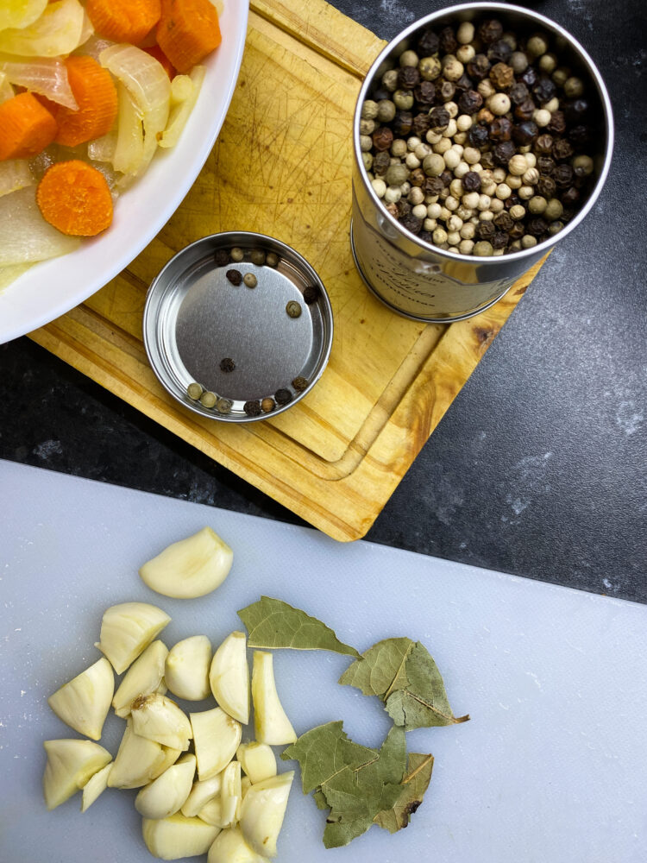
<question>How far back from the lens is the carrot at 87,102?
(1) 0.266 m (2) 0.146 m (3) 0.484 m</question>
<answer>(1) 0.266 m</answer>
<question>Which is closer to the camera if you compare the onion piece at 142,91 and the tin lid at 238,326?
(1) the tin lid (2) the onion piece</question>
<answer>(2) the onion piece</answer>
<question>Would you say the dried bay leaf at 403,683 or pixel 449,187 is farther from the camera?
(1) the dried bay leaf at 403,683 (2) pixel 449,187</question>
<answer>(1) the dried bay leaf at 403,683</answer>
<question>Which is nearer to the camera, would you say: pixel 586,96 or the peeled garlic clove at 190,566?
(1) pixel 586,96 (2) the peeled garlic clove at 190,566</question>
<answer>(1) pixel 586,96</answer>
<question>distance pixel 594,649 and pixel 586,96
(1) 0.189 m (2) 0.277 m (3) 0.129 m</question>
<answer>(1) 0.189 m</answer>
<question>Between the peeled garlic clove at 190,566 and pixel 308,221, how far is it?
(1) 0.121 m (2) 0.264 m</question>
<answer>(1) 0.121 m</answer>
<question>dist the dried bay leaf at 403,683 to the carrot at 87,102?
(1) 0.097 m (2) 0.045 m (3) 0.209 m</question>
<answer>(3) 0.209 m</answer>
